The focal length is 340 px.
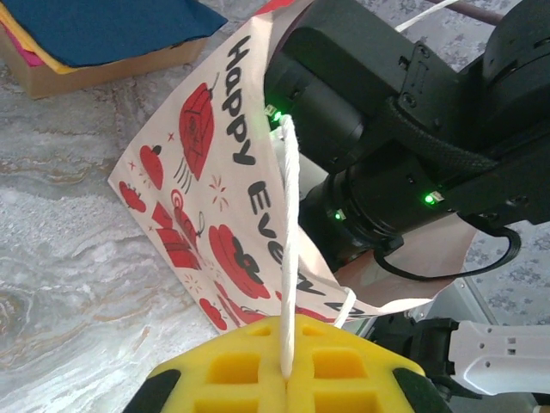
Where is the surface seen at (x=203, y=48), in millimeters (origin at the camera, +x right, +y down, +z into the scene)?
(-106, -220, 467)

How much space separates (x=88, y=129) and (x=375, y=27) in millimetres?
319

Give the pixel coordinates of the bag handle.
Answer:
(290, 241)

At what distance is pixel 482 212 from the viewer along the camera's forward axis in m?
0.142

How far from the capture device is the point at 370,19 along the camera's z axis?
149 millimetres

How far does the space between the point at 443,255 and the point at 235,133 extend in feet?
0.487

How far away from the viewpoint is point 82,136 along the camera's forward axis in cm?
34.8

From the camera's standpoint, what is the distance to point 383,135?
0.499ft

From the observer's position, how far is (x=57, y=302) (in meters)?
0.300

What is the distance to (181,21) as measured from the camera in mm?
386

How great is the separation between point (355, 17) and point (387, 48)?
19mm

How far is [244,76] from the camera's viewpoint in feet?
0.504

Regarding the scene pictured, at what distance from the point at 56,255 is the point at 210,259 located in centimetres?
17.4

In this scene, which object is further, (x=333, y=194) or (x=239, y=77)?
(x=333, y=194)

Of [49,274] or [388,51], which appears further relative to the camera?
[49,274]

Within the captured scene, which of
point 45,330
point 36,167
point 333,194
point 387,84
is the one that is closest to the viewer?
point 387,84

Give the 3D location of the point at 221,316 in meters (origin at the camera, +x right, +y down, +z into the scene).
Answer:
(-0.059, 0.110, 0.340)

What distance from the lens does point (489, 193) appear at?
128 mm
